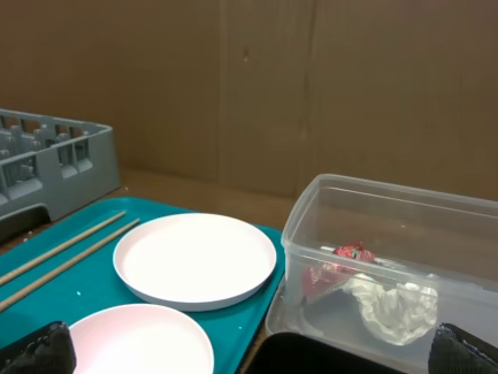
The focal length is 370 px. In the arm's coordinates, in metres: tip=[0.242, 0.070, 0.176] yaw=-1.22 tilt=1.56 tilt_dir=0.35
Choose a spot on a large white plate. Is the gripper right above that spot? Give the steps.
Large white plate: at (196, 258)
Going straight down, the gripper lands: below the picture
Gap right in the picture ≈ -0.055 m
Gap up in the picture ≈ 0.307 m
Picture right, in the arm's axes = (cos(yaw), sin(yaw)) = (cos(-1.22), sin(-1.22)) = (0.344, -0.939)
Picture up, in the arm's axes = (-sin(yaw), cos(yaw)) = (0.939, 0.344)
Move = gap right × picture right + gap up × picture up = -0.055 × (0.344, -0.939) + 0.307 × (0.939, 0.344) = (0.269, 0.157) m
New position = tip + move = (0.242, 0.070) + (0.269, 0.157) = (0.511, 0.227) m
Distance to move = √(0.269² + 0.157²) = 0.311 m
Lined up (within 0.02 m)? 0.311 ≥ 0.02, so no
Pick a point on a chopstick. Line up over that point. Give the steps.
Chopstick: at (29, 265)
Going straight down, the gripper lands: below the picture
Gap right in the picture ≈ -0.239 m
Gap up in the picture ≈ 0.276 m
Picture right, in the arm's axes = (cos(yaw), sin(yaw)) = (cos(-1.22), sin(-1.22)) = (0.344, -0.939)
Picture up, in the arm's axes = (-sin(yaw), cos(yaw)) = (0.939, 0.344)
Move = gap right × picture right + gap up × picture up = -0.239 × (0.344, -0.939) + 0.276 × (0.939, 0.344) = (0.177, 0.319) m
New position = tip + move = (0.242, 0.070) + (0.177, 0.319) = (0.419, 0.389) m
Distance to move = √(0.177² + 0.319²) = 0.365 m
Lined up before the move (within 0.02 m)? 0.365 ≥ 0.02, so no
